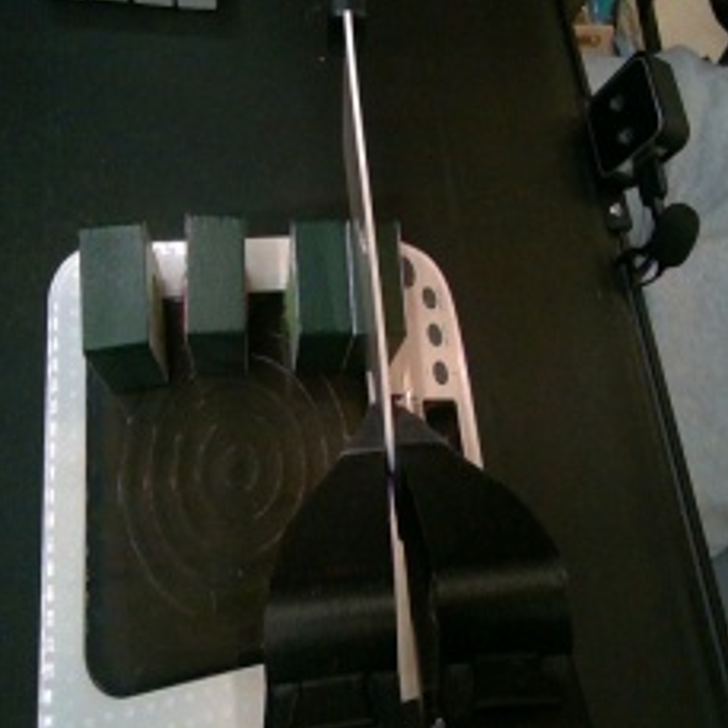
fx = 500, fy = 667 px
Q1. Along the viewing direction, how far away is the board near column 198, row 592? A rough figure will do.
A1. 19 centimeters.

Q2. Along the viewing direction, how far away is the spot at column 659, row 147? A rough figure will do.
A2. 29 centimeters.

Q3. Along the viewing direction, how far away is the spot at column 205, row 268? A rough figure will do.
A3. 18 centimeters.

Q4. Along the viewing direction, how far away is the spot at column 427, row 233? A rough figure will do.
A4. 28 centimeters.

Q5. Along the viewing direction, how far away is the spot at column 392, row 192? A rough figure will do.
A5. 28 centimeters.

